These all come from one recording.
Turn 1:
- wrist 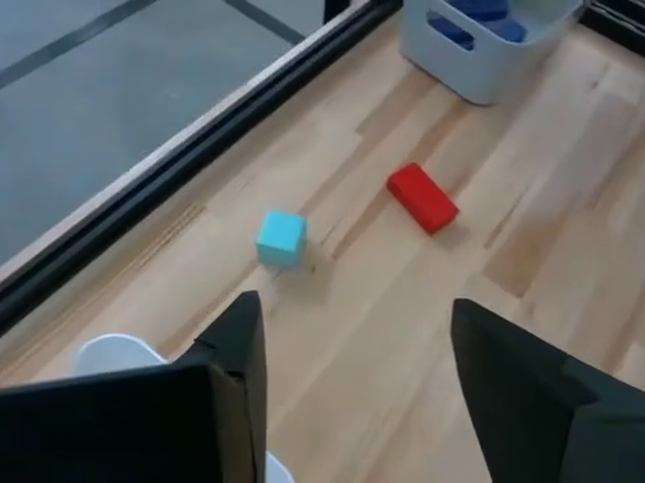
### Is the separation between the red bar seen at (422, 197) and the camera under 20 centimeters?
No

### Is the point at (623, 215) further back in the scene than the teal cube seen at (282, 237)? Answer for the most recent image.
Yes

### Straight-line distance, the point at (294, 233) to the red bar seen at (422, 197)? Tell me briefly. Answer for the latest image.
~11.3 centimeters

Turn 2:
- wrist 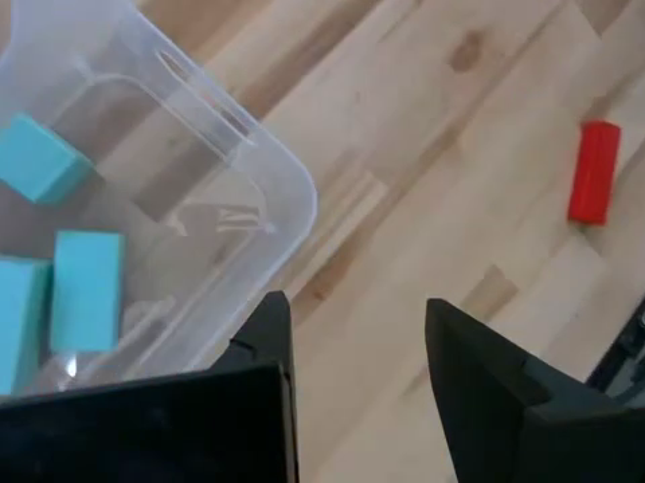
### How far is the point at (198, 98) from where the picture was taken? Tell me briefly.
Somewhere near 25.2 centimeters.

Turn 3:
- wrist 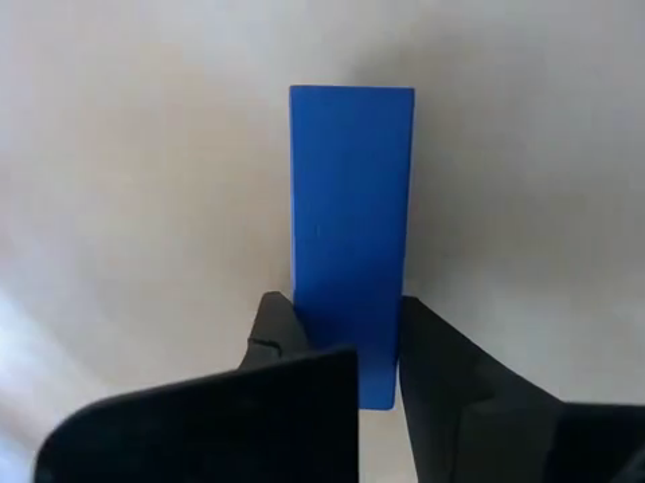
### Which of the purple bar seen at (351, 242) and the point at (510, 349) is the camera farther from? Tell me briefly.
I think the point at (510, 349).

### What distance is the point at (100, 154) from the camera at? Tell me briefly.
Depth: 11.2 centimeters.

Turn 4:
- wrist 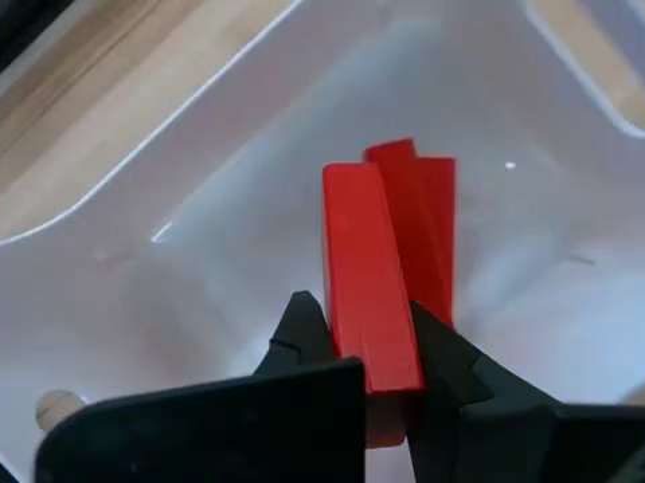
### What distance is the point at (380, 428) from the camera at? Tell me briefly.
Its depth is about 8.4 centimeters.

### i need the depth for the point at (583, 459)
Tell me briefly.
3.7 centimeters.

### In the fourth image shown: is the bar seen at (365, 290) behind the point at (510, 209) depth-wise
No

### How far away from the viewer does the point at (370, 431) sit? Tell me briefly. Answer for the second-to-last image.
12.8 centimeters from the camera.

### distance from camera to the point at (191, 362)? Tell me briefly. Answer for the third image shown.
It's 12.6 centimeters away.

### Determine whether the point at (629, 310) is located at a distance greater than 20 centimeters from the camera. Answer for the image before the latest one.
No

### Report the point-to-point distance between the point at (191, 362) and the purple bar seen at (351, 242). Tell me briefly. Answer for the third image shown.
I'd say 6.8 centimeters.

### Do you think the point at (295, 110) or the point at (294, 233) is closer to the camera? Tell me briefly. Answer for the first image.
I'd say the point at (294, 233).

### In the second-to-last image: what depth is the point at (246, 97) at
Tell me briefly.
About 10.4 centimeters from the camera.

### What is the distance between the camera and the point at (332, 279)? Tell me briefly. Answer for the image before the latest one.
The point at (332, 279) sits about 8.9 centimeters away.

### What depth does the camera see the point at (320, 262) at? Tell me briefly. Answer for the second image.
27.4 centimeters from the camera.

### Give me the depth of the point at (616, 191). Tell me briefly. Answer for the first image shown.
38.4 centimeters, roughly.

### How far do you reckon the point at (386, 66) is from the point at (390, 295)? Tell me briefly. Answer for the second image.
14.9 centimeters or so.

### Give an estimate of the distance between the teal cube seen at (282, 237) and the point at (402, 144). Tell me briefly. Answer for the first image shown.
About 15.7 centimeters.

